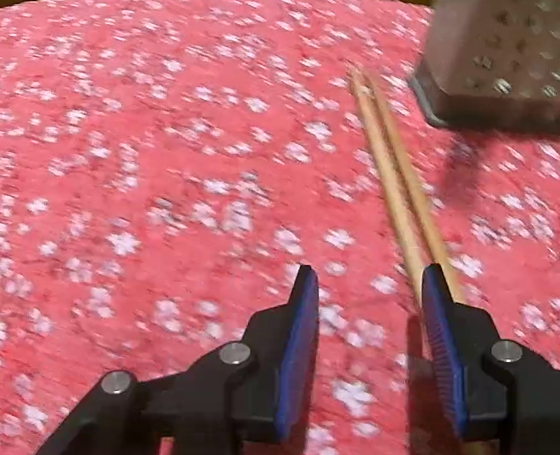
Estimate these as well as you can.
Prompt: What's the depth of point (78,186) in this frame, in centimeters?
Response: 18.0 centimeters.

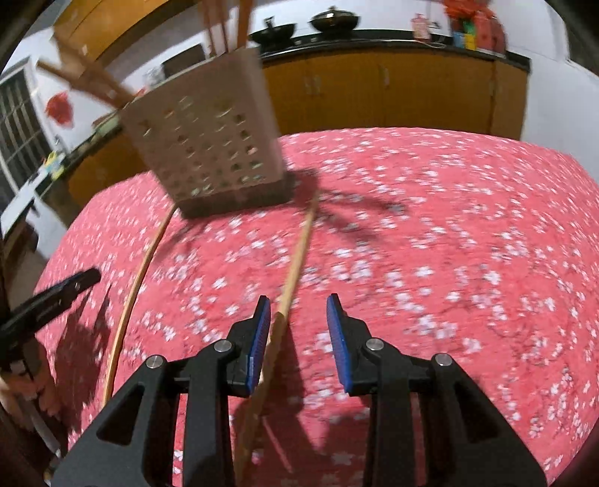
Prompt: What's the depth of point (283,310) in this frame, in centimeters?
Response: 14.0 centimeters.

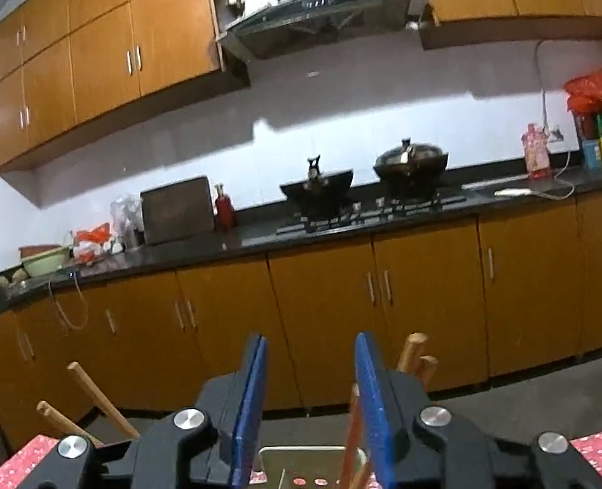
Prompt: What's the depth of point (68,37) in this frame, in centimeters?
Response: 159.9 centimeters.

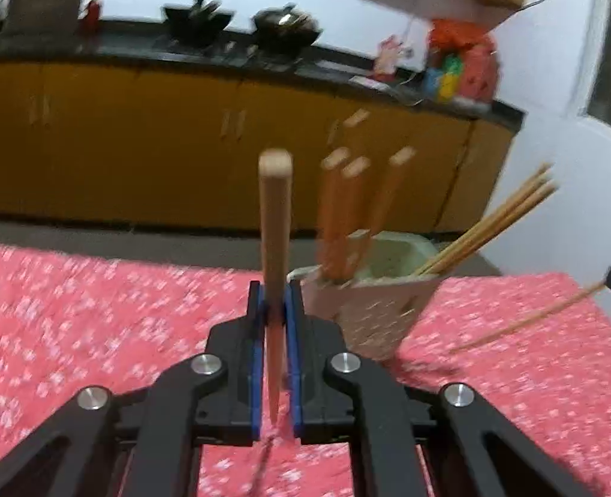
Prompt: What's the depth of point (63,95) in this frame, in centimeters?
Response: 103.2 centimeters.

